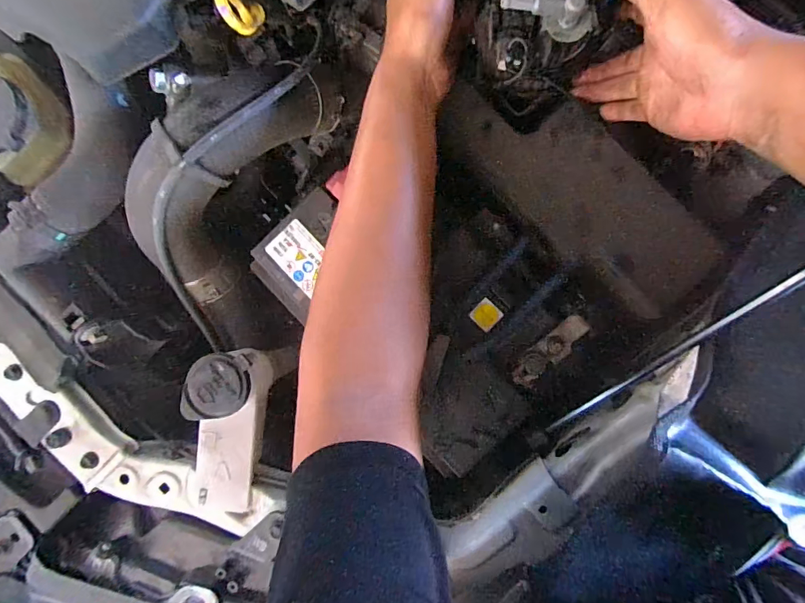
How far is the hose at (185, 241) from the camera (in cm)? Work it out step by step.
Edges: (299, 67), (225, 349)
Physical size ≈ 27.3 cm
Apparent size = √((299 − 225)² + (349 − 67)²) = 292 px
Focal length ≈ 430 px
Depth = focal length × physical size / apparent size = 430 × 27.3 / 292 = 40.2 cm
